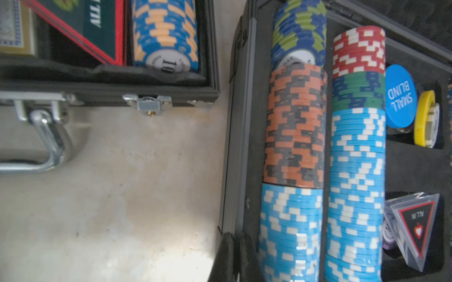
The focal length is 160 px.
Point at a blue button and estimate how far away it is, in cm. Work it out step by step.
Position in the image: (401, 96)
Edges: (401, 65), (401, 127)
Apparent size = 127 - 65 = 62 px
True size ≈ 6.0 cm
Depth = focal length × true size / apparent size = 160 × 6.0 / 62 = 15.5 cm
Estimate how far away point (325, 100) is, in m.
0.109
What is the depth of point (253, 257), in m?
0.071
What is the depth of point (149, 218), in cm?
12.1
